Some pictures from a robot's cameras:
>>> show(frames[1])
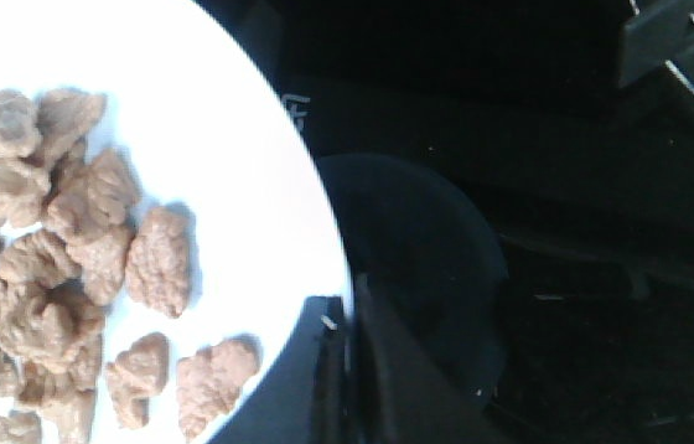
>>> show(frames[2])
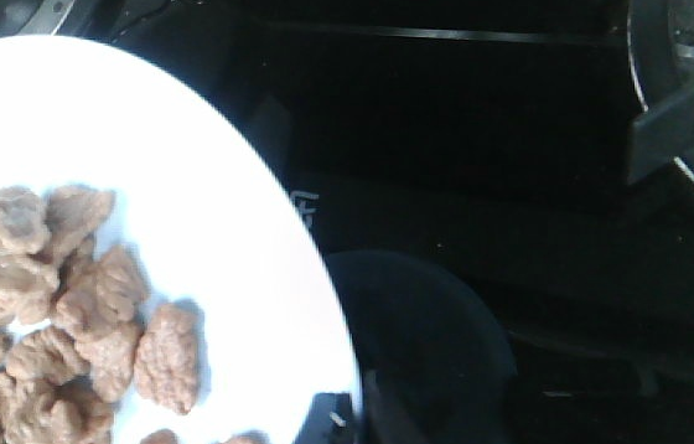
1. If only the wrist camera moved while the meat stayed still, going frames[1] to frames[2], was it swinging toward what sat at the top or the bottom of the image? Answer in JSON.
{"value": "the top"}
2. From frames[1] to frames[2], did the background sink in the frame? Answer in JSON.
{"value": "yes"}
